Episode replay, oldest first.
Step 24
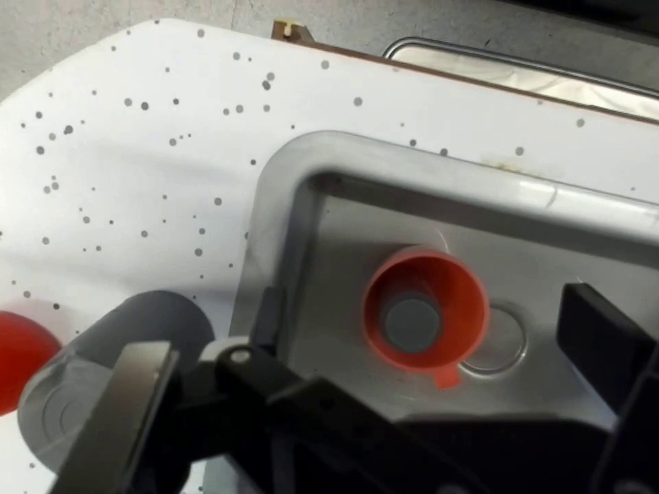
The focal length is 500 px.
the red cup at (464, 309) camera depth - 21.4 centimeters.
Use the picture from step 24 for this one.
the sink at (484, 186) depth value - 18.8 centimeters.
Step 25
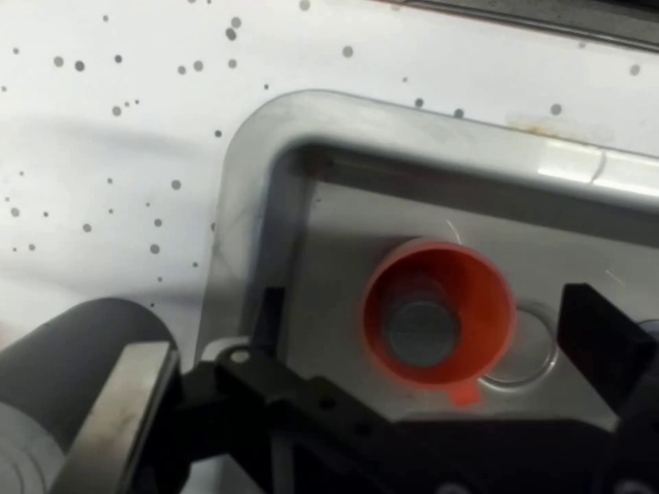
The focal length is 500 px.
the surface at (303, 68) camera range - 15.2 centimeters.
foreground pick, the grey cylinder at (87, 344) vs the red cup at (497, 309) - The grey cylinder.
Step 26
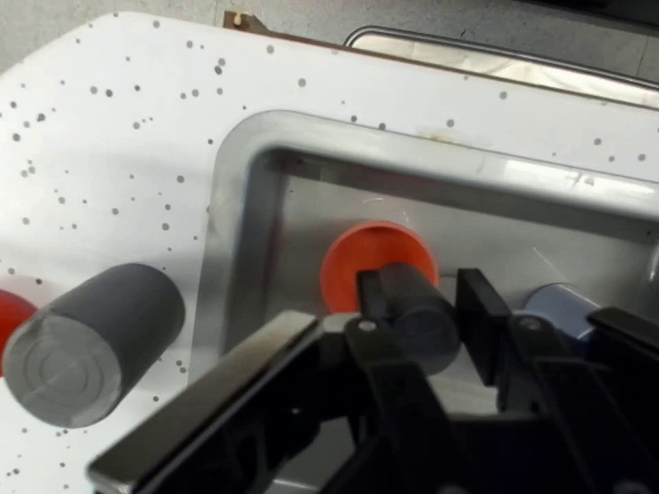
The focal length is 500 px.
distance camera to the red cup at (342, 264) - 23.1 centimeters.
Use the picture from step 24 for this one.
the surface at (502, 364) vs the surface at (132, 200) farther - The surface at (502, 364).
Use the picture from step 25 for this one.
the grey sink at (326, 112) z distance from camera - 15.2 centimeters.
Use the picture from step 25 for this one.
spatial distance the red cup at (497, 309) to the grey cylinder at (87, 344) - 13.0 centimeters.
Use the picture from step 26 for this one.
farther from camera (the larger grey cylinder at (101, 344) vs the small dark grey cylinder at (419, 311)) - The larger grey cylinder.
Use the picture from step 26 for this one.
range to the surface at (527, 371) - 10.7 centimeters.
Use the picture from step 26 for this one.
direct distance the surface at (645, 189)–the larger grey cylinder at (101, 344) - 20.9 centimeters.
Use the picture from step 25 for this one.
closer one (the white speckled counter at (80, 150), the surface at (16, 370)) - The surface at (16, 370).
